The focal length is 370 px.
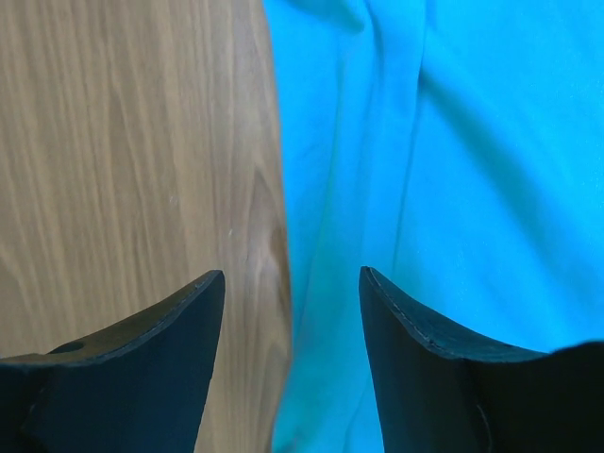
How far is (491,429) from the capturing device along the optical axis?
0.05 m

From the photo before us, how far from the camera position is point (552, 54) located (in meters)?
0.15

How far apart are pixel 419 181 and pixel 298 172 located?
0.06 metres

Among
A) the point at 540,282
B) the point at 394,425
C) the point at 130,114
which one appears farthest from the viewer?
the point at 130,114

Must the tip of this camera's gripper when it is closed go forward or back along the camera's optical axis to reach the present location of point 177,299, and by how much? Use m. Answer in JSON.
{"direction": "back", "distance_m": 0.041}

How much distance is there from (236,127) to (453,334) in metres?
0.14

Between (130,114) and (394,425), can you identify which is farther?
(130,114)

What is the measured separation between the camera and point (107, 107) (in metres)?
0.19

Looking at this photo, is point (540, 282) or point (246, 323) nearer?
point (540, 282)

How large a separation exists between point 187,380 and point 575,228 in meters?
0.16

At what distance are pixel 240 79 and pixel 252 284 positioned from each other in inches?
3.99

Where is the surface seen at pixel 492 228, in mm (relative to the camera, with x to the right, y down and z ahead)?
(81, 0, 160)

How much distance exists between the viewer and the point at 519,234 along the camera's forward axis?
15.8cm

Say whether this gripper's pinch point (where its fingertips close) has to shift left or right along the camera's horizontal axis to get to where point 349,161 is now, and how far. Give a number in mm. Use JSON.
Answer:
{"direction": "right", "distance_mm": 26}

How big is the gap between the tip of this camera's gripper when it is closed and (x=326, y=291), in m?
0.04

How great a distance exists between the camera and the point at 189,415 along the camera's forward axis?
103 mm

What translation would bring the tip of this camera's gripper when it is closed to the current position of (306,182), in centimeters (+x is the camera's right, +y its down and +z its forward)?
(0.6, -4.2, 3.0)

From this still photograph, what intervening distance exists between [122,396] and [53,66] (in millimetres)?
201

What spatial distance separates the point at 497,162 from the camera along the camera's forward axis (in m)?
0.16

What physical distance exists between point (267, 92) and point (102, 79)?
0.09 meters

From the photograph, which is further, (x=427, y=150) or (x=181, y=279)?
(x=181, y=279)

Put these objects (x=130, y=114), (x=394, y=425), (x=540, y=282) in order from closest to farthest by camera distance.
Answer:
(x=394, y=425) < (x=540, y=282) < (x=130, y=114)

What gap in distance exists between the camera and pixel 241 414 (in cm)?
20.7

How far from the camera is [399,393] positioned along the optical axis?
0.292 ft

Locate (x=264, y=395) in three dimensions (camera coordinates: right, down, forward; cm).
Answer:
(-2.1, 9.1, 20.2)

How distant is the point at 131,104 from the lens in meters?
0.19

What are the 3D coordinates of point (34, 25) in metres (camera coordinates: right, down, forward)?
(-0.142, -0.107, 0.194)
